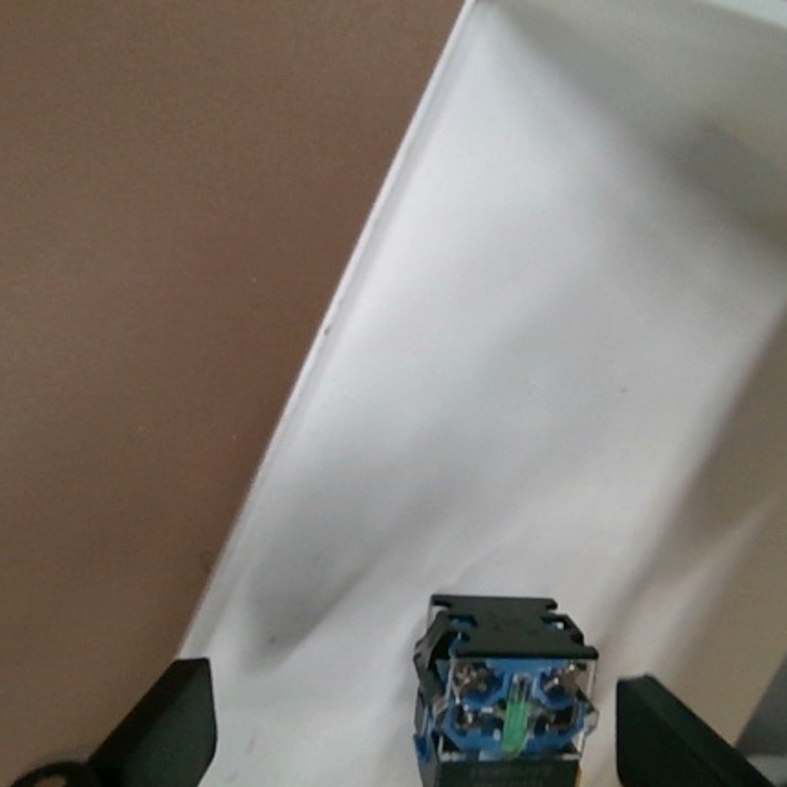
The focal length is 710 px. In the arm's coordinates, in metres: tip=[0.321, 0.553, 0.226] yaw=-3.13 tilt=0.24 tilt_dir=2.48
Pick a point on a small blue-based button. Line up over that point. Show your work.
Small blue-based button: pixel (507, 725)
Spot straight below the gripper: (420, 666)
Error right in the picture ≈ 0.016 m
Error up in the picture ≈ -0.003 m
Picture right, in the arm's axes = (cos(yaw), sin(yaw)) = (cos(-3.13), sin(-3.13)) = (-1.000, -0.012)
Picture up, in the arm's axes = (-sin(yaw), cos(yaw)) = (0.012, -1.000)
Move = error right · picture right + error up · picture up = 0.016 · (-1.000, -0.012) + (-0.003) · (0.012, -1.000) = (-0.016, 0.003) m
Target = tip + move = (0.321, 0.553) + (-0.016, 0.003) = (0.305, 0.556) m
Length of the move = √((-0.016)² + 0.003²) = 0.016 m
Already lined up (within 0.02 m)? 0.016 < 0.02, so yes
